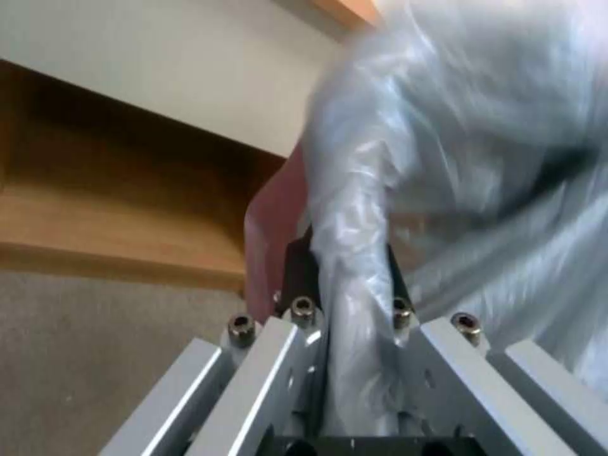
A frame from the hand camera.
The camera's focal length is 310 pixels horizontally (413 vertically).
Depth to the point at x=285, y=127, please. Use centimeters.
38.9cm

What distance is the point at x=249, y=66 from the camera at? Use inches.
12.9in

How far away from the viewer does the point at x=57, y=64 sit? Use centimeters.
28.3cm

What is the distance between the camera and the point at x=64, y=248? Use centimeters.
42.9cm

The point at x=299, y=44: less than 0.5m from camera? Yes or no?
Yes

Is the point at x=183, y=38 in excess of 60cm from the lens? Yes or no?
No

